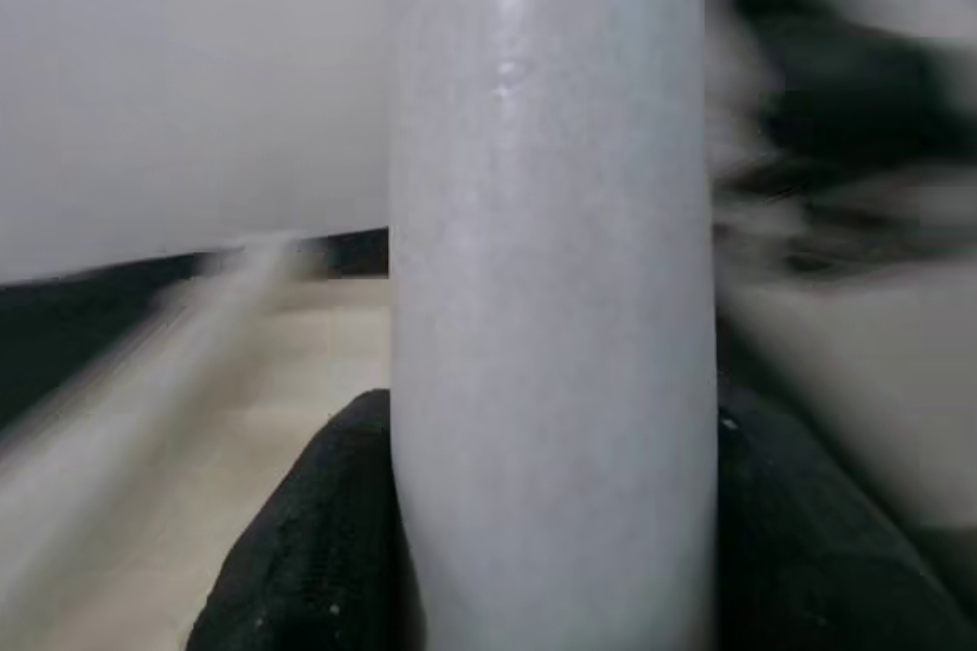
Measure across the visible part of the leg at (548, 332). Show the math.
True size ~ 3.2 cm
Edges: (394, 335), (713, 330)
Size in the image = sqrt((713 - 394)**2 + (335 - 330)**2) = 319 px
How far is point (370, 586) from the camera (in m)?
0.060
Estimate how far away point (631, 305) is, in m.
0.061
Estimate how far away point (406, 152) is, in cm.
7.0
